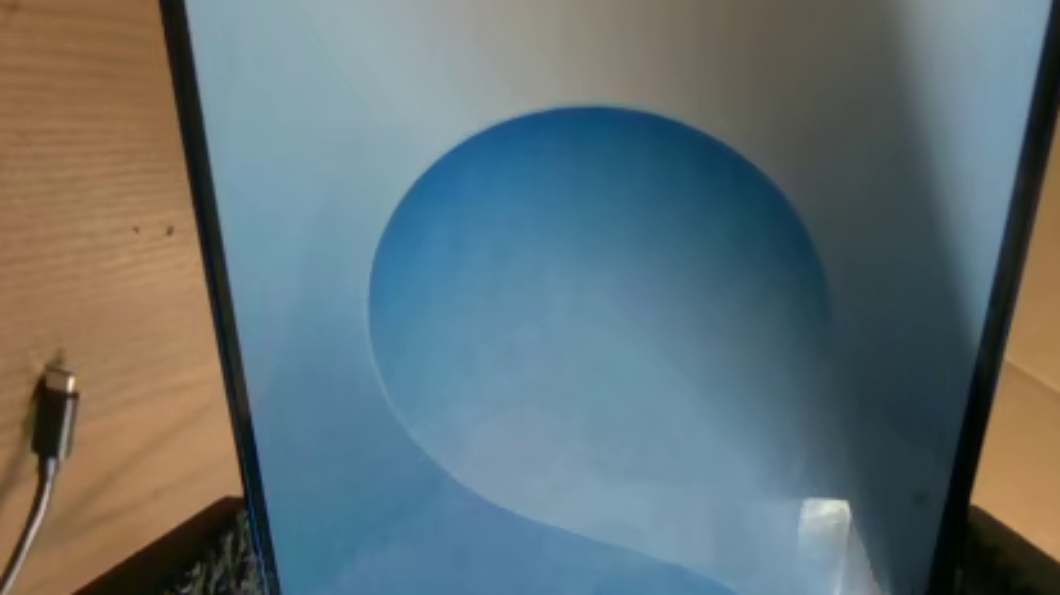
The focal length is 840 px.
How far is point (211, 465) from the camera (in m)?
0.413
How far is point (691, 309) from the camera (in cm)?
7.6
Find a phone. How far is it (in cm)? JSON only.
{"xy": [619, 44], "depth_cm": 6.8}
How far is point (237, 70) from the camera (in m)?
0.070
